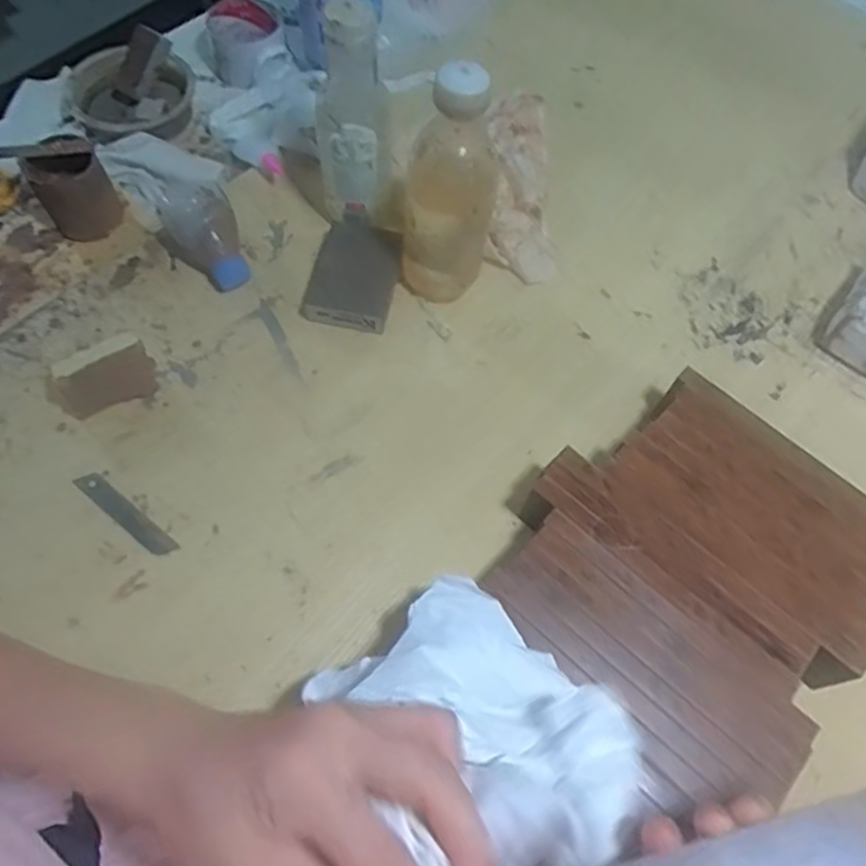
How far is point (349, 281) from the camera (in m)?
0.649
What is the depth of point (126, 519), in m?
0.553
